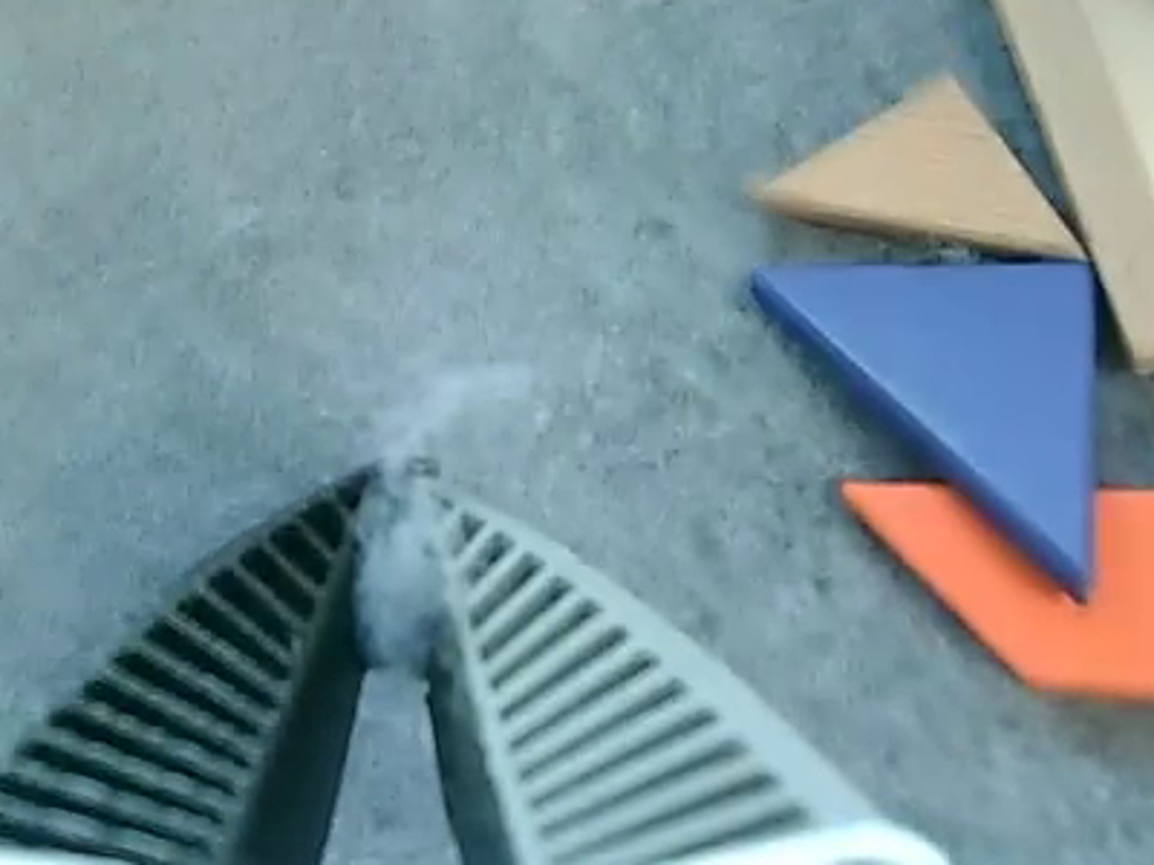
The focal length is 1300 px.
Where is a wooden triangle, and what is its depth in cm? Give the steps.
Position in the image: (924, 171)
Endpoints: (915, 235), (939, 78)
Size in the image = √((939 − 915)² + (235 − 78)²) = 159 px
Physical size ≈ 2.4 cm
Depth = focal length × physical size / size in the image = 1300 × 2.4 / 159 = 19.6 cm
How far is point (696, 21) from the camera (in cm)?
22.5
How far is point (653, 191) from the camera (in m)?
0.22
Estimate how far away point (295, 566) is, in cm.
11.4
